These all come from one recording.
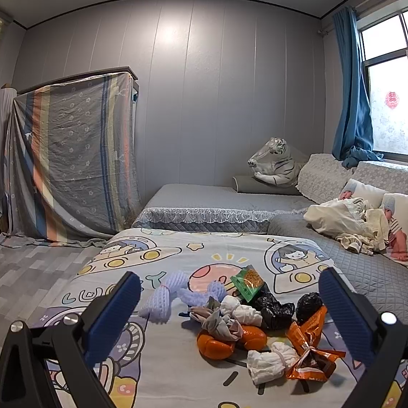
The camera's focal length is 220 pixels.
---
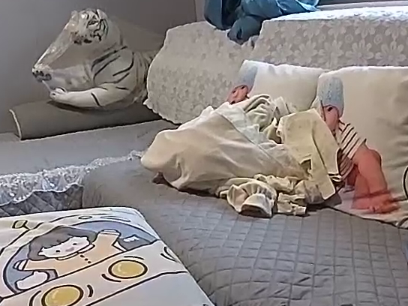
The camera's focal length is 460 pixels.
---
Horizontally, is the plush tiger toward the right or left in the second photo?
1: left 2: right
1
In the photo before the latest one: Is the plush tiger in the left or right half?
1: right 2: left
1
